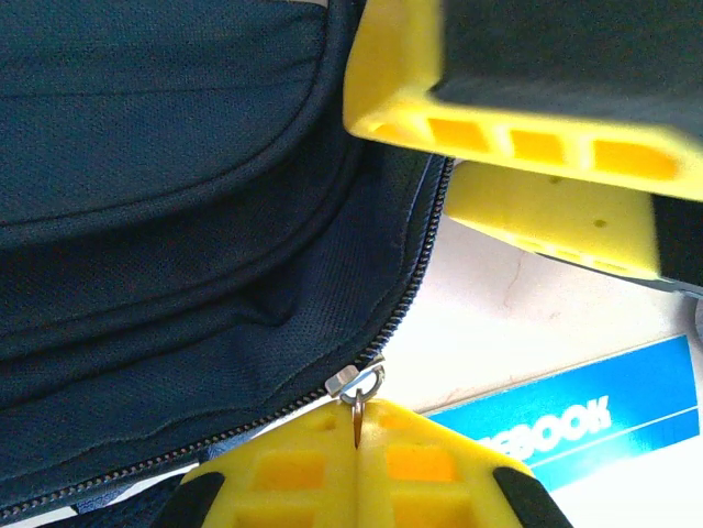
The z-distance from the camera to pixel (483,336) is 21 cm.
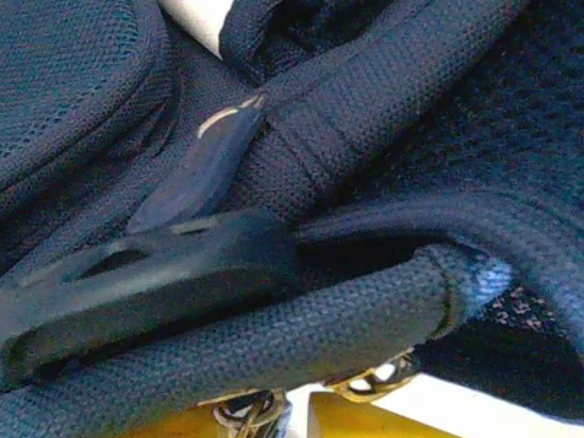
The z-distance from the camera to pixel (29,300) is 6 cm.
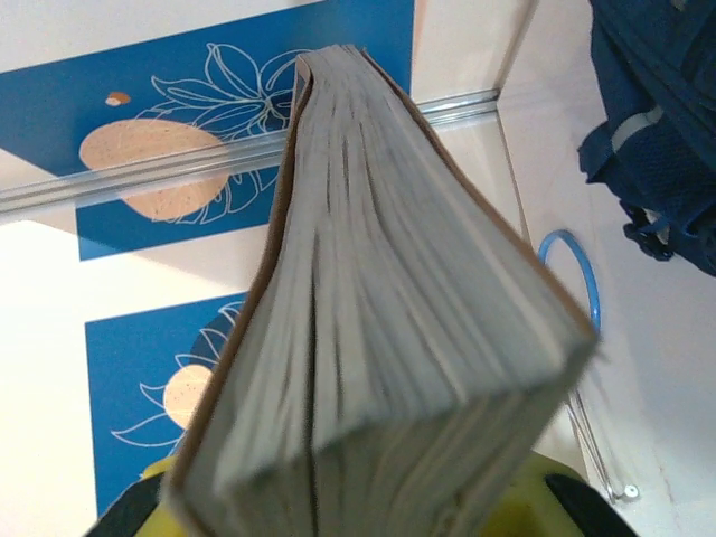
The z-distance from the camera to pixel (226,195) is 75 cm.
